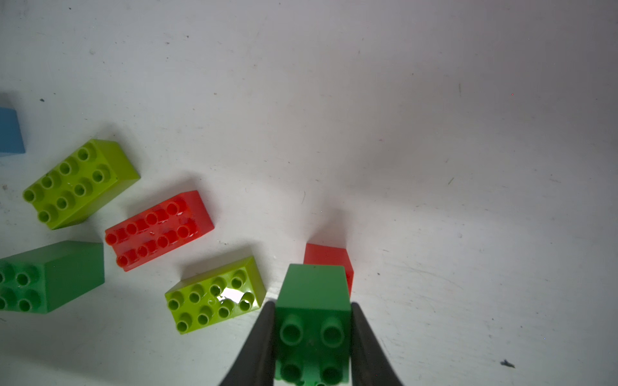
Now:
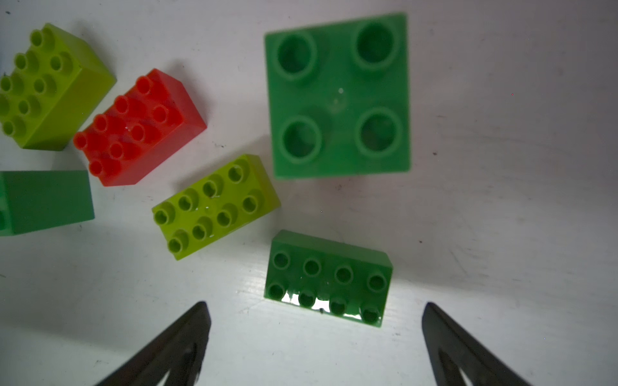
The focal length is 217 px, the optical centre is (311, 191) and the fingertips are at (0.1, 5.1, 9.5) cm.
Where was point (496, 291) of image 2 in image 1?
[407, 368]
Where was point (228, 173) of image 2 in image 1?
[231, 281]
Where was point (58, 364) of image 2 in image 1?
out of view
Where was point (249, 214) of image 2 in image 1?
[243, 310]
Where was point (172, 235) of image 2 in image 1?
[179, 316]
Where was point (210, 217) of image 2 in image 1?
[212, 308]
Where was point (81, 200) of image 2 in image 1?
[96, 271]
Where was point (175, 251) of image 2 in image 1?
[182, 330]
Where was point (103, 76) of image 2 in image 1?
[131, 178]
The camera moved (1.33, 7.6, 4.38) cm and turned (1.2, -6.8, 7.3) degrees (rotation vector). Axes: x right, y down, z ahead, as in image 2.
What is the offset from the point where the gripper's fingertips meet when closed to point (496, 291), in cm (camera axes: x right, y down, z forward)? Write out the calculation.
Same point in image 1: (407, 368)
Lens distortion: small, but non-square pixels can throw off triangulation
Estimated depth ~ 12.2 cm
Right of the camera ~ 10.4 cm
Down from the camera ~ 5.3 cm
Offset = (right, down, depth) - fingertips = (10.4, 5.3, 12.2) - (0.1, 5.1, 9.5) = (10.3, 0.2, 2.7) cm
Would closing now pinch that exact spot? no
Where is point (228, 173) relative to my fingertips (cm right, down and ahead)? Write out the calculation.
Same point in image 1: (231, 281)
Lens distortion: small
With the camera's turn undone = (231, 281) rotated by (-1.2, 6.8, -7.3) degrees = (270, 291)
Disparity in y = 291 - 173 = 118 px
Pixels from centre = 291 - 191 = 100 px
Depth = (focal length * move down - pixels from centre * move ahead) / disparity = (217 * 7.6 - 100 * 4.38) / 118 = (1649.2 - 438) / 118 = 1211.2 / 118 = 10.3 cm
Right of the camera = (x - centre x) * depth / focal length = (228 - 311) * 10.3 / 217 = -3.9 cm
Down from the camera = (y - centre y) * depth / focal length = (173 - 191) * 10.3 / 217 = -0.9 cm
Offset = (right, down, depth) - fingertips = (-3.9, -0.9, 10.3) - (0.1, 5.1, 9.5) = (-4.0, -6.0, 0.8) cm
Would closing now pinch that exact spot? no
